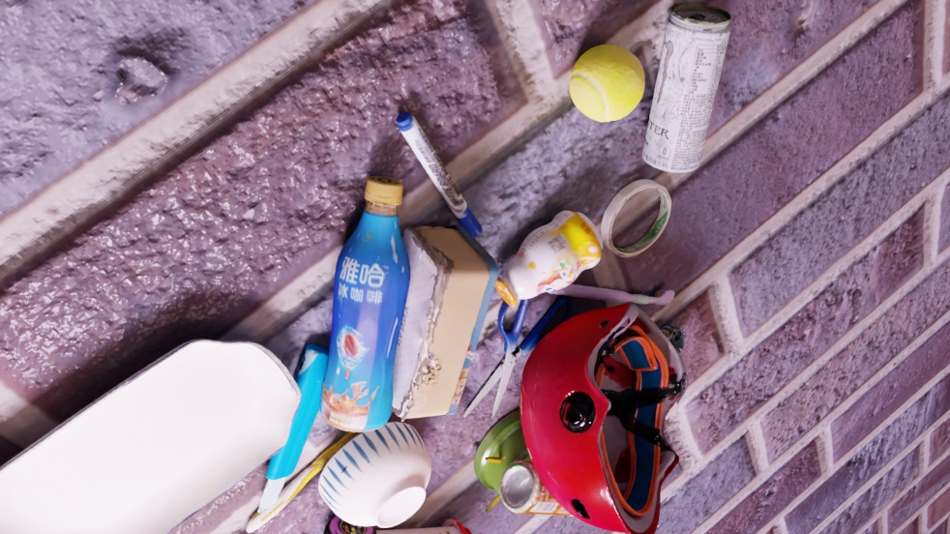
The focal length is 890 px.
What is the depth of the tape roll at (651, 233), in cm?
93.6
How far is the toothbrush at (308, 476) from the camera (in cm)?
87.8
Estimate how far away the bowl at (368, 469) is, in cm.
89.3
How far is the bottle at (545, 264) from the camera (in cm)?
86.1
